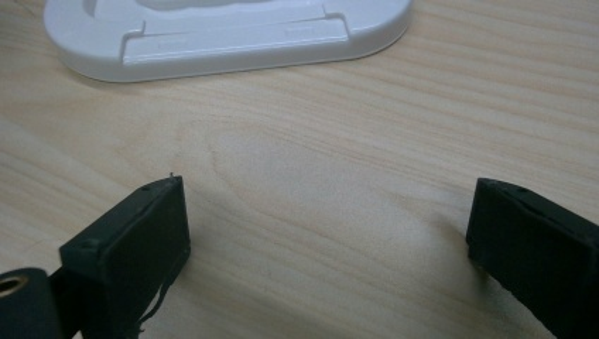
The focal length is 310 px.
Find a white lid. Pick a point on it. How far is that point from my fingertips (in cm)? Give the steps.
Where the fingertips would meet: pixel (323, 187), depth ≈ 11.2 cm
White lid: pixel (126, 40), depth ≈ 12.7 cm
Ahead = object depth - fingertip depth = 12.7 - 11.2 = 1.5 cm
Right of the fingertips ≈ -8.1 cm
Down from the fingertips ≈ -6.0 cm
Distance = √(ahead² + right² + down²) = √(1.5² + (-8.1)² + (-6.0)²) = 10.2 cm
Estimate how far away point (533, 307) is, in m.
0.067
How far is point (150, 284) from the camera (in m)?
0.066
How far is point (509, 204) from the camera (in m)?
0.071
